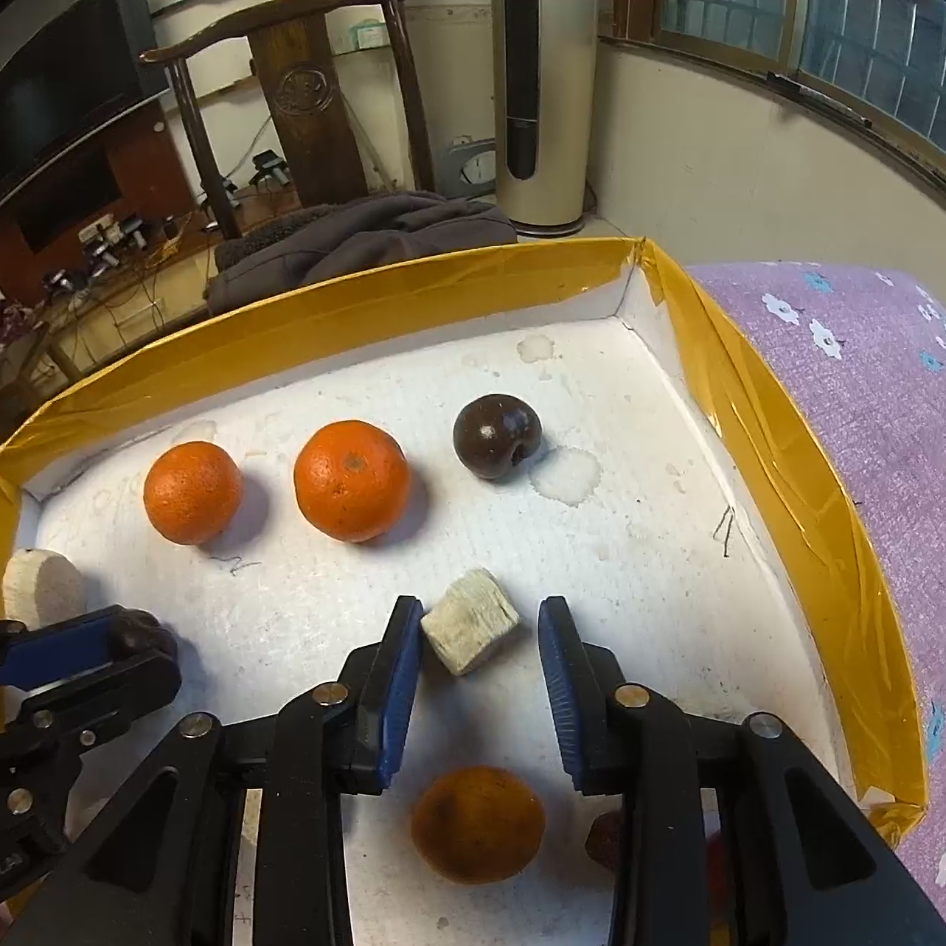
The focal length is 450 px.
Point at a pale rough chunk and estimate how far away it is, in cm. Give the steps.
Pixel: (474, 613)
Edges: (436, 653), (501, 588)
Size in pixels = √((501 − 436)² + (653 − 588)²) = 92 px
Real size ≈ 2.4 cm
Distance = focal length × real size / size in pixels = 450 × 2.4 / 92 = 11.7 cm
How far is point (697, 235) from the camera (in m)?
1.184
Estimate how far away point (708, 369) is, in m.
0.141
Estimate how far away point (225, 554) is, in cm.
13.6
